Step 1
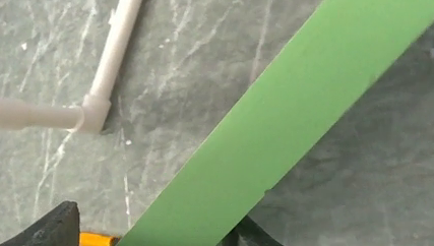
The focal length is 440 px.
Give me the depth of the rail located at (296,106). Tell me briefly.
4.4 inches or so.

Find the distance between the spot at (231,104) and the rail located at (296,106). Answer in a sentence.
It comes to 14.2 inches.

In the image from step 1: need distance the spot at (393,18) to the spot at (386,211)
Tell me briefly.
Roughly 12.5 inches in a straight line.

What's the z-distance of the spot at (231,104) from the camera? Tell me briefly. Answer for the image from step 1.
About 18.6 inches from the camera.

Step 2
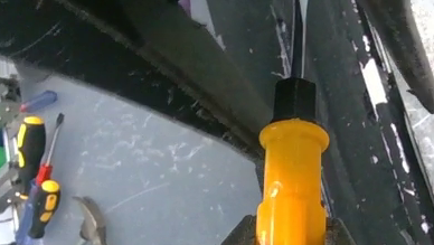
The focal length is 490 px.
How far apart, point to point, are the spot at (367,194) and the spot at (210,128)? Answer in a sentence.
It comes to 7.4 inches.

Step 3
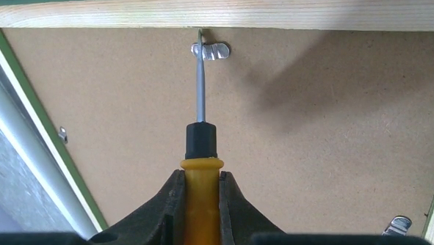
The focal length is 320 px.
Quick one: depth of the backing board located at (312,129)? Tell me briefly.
About 6.3 inches.

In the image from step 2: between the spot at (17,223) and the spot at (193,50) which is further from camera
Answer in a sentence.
The farther one is the spot at (17,223).

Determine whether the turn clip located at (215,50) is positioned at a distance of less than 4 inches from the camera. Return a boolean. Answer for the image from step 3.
False

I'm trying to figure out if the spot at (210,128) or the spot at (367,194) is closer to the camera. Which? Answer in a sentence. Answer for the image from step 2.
It's the spot at (210,128).

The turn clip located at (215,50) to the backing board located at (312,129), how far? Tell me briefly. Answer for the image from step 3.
Best guess: 2.5 inches.

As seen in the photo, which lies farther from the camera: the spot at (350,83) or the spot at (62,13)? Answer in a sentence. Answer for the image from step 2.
It's the spot at (350,83).

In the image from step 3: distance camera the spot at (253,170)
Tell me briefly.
Estimated at 7.8 inches.

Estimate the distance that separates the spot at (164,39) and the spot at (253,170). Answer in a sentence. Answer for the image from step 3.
I'd say 3.7 inches.

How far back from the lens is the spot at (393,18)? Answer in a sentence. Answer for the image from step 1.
The depth is 4.2 inches.

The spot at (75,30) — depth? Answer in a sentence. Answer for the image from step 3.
Its depth is about 8.2 inches.

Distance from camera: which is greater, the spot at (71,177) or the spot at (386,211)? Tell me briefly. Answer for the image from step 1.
The spot at (71,177), by depth.

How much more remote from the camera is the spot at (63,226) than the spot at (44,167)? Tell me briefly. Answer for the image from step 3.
Something like 7.6 inches.

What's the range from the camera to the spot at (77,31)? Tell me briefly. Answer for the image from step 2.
Depth: 4.2 inches.

